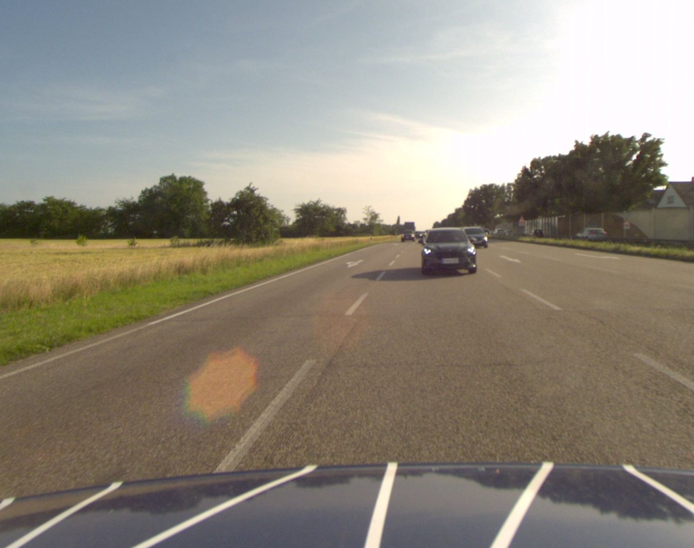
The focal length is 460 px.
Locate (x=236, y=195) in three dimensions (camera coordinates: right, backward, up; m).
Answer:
(-9.33, -40.79, 6.92)

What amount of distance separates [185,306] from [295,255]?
18.5m

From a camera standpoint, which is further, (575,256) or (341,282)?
(575,256)

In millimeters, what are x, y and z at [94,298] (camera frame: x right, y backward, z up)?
(-6551, -12968, -587)

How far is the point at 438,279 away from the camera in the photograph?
1417 cm

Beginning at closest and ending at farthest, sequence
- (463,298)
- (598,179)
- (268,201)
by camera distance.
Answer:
(463,298)
(268,201)
(598,179)

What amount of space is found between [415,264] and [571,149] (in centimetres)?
5321

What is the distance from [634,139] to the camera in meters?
54.2

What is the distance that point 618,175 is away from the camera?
54037 mm

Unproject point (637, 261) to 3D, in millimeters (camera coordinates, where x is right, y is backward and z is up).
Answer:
(10903, -16172, 440)

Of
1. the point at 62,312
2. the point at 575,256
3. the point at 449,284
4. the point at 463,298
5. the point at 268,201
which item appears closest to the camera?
the point at 463,298

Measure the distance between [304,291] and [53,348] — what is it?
6718mm

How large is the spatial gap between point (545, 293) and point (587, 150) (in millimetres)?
57420

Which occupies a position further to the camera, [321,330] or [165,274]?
[165,274]

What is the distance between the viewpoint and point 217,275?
18270 mm

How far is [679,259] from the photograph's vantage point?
1623 centimetres

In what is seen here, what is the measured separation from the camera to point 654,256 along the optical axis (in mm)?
18064

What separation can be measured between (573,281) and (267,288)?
888cm

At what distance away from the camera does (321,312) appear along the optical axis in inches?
386

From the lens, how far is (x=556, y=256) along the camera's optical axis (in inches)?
802

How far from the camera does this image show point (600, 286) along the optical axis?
1074cm

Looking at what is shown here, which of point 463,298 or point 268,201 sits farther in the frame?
point 268,201

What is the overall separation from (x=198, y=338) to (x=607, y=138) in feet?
218
